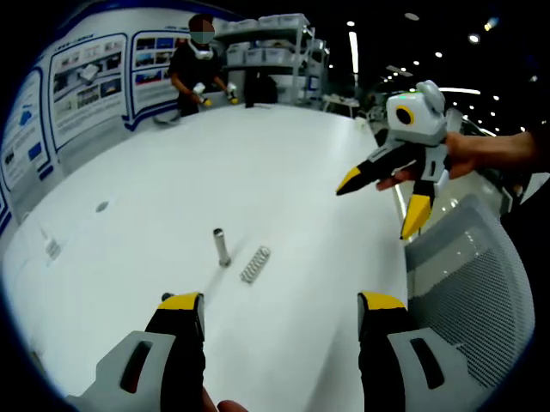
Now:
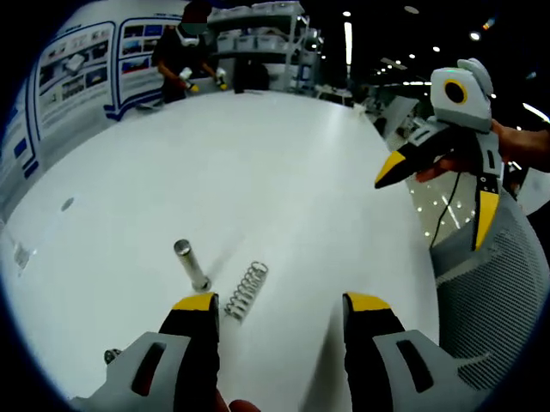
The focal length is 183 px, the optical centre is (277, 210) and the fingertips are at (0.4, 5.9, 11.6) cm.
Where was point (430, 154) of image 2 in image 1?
[386, 167]
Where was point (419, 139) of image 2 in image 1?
[376, 156]
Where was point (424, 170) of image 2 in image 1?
[383, 180]
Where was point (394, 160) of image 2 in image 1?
[352, 174]
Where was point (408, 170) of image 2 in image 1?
[365, 181]
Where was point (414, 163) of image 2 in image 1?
[370, 175]
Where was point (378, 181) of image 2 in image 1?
[339, 190]
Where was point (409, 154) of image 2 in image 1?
[365, 169]
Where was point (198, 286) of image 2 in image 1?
[223, 262]
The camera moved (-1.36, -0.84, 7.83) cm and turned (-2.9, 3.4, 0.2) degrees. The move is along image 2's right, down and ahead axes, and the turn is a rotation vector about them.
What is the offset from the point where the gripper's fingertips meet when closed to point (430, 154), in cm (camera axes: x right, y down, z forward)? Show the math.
Same point in image 1: (386, 167)
Lens distortion: too large to triangulate
Depth by eye ≈ 14.2 cm
Right of the camera ≈ 16.8 cm
Down from the camera ≈ -6.2 cm
Offset = (right, down, depth) − fingertips = (16.8, -6.2, 14.2) − (0.4, 5.9, 11.6) = (16.4, -12.1, 2.6) cm
Would the fingertips close on that exact spot? no
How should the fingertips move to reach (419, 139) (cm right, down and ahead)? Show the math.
Same point in image 1: (376, 156)
Lens distortion: too large to triangulate
Depth by eye ≈ 14.6 cm
Right of the camera ≈ 15.8 cm
Down from the camera ≈ -7.9 cm
Offset = (right, down, depth) − fingertips = (15.8, -7.9, 14.6) − (0.4, 5.9, 11.6) = (15.4, -13.8, 3.0) cm
Would the fingertips close on that exact spot? no
